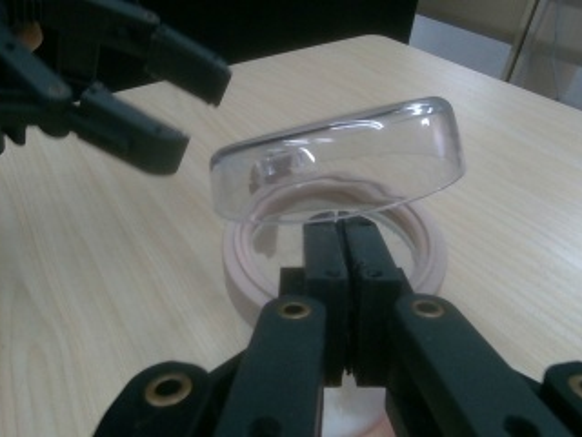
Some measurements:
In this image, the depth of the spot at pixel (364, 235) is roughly 3.7 inches.
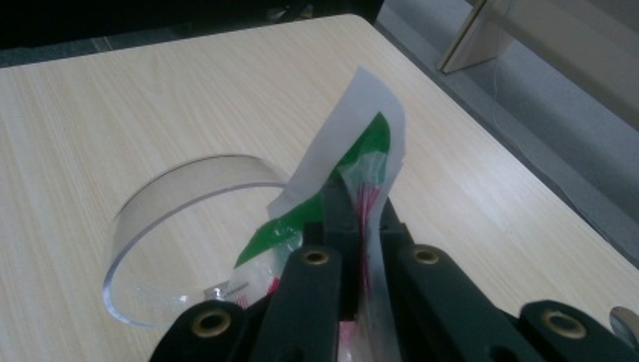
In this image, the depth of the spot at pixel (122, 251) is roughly 3.7 inches.
